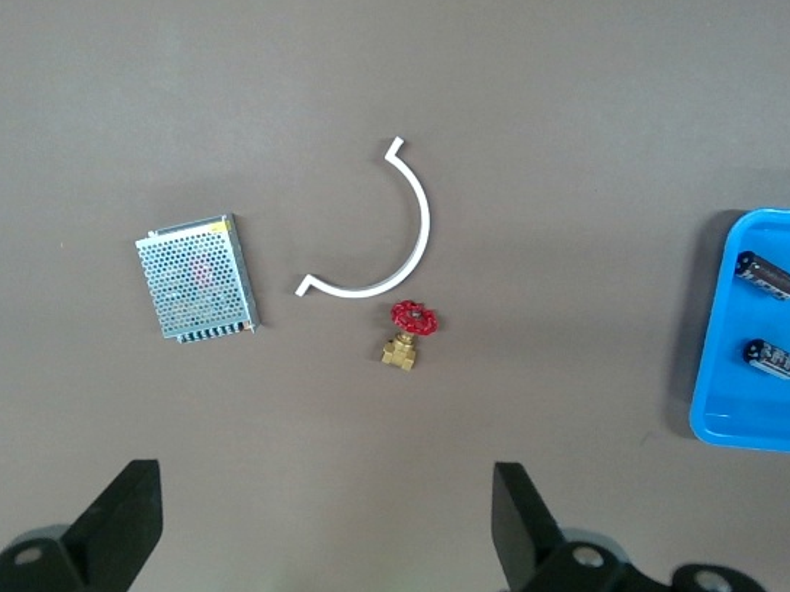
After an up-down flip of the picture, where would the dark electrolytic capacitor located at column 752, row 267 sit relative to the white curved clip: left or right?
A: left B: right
B
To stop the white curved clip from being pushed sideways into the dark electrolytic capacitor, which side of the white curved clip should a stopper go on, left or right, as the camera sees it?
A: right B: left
A
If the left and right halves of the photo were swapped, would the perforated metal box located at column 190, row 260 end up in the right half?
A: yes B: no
A
